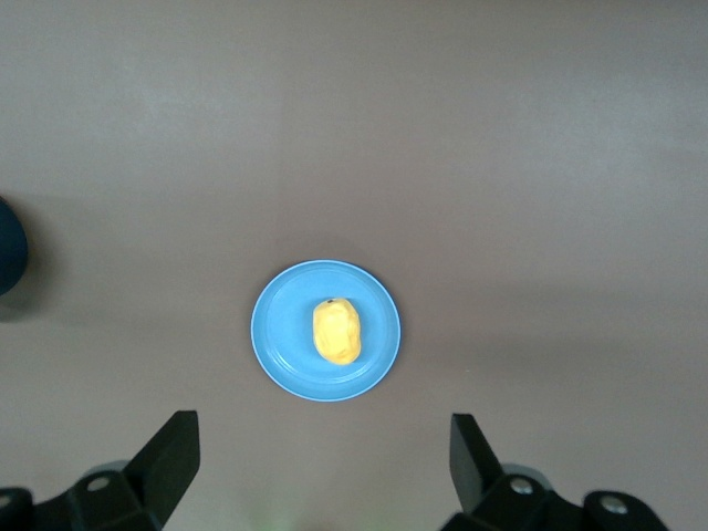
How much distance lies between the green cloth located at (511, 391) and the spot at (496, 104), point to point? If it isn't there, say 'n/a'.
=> n/a
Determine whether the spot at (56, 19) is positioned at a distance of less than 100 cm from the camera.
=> yes
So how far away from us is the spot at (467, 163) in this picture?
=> The spot at (467, 163) sits 54.6 cm from the camera.
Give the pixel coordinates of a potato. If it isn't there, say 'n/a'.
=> (335, 331)
